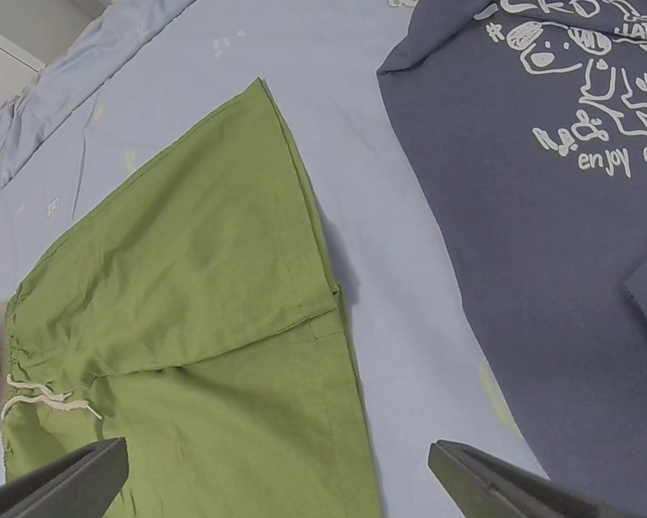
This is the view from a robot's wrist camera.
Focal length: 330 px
Operator: I'd like the distance from the camera to pixel (209, 379). Give it in cm. Digits only.
Robot: 21.7
Operator: Is pixel (439, 405) located more distant from the camera compared to pixel (11, 256)?
Robot: Nope.
Operator: how far away is pixel (11, 256) from pixel (209, 379)
Give it in cm. Digits only.
Robot: 61.6
Operator: Are the camera and pixel (352, 74) separated by more than 60 cm?
Robot: Nope.
Operator: depth check: pixel (52, 292) beyond pixel (294, 340)?
Robot: Yep.
Operator: Need depth of pixel (6, 95) from the camera. Give it in cm. Digits only.
Robot: 89.7
Operator: How distant is pixel (52, 292) from pixel (352, 74) (cm)? Digits only.
Robot: 39.4
